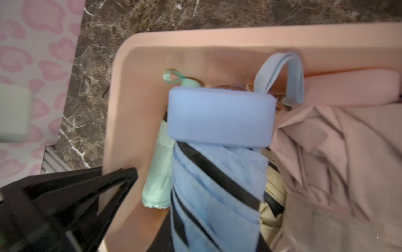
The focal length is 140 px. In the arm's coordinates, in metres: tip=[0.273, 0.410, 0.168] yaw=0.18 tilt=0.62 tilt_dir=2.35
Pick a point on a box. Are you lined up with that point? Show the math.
Box: at (130, 109)
Where the gripper would land, going straight down: (237, 161)
Gap right in the picture ≈ -0.092 m
Gap up in the picture ≈ 0.069 m
Picture right, in the arm's axes = (cos(yaw), sin(yaw)) = (cos(0.18), sin(0.18)) = (0.984, 0.179)
Picture up, in the arm's axes = (-sin(yaw), cos(yaw)) = (-0.179, 0.984)
Move = gap right * picture right + gap up * picture up = -0.092 * (0.984, 0.179) + 0.069 * (-0.179, 0.984) = (-0.103, 0.051) m
Target = tip + move = (0.273, 0.410) + (-0.103, 0.051) = (0.170, 0.461) m
Distance to move = sqrt((-0.103)^2 + 0.051^2) = 0.115 m
Lined up (within 0.02 m)? 0.115 >= 0.02, so no
